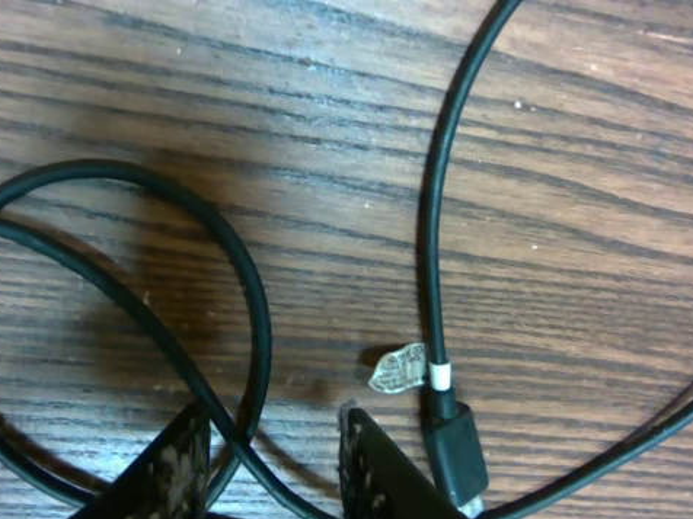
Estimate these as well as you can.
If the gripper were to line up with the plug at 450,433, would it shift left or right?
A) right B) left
A
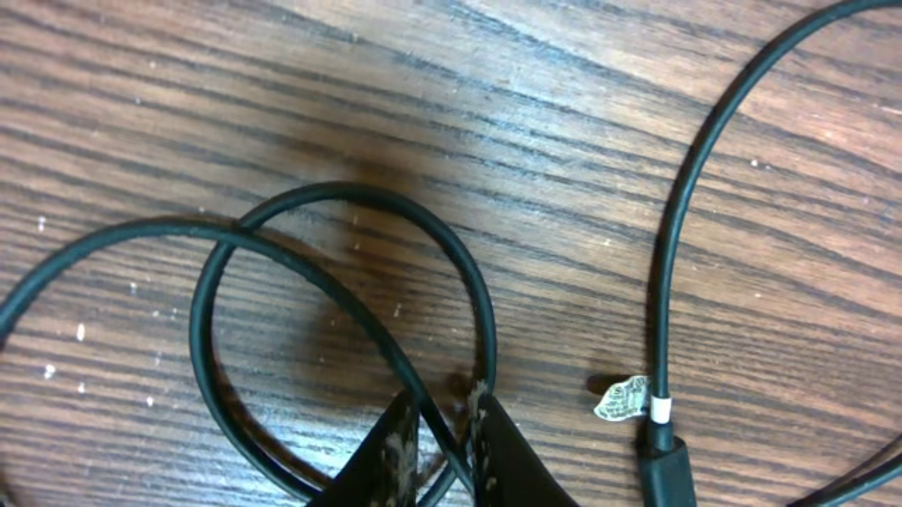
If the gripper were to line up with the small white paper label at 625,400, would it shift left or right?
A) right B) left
A
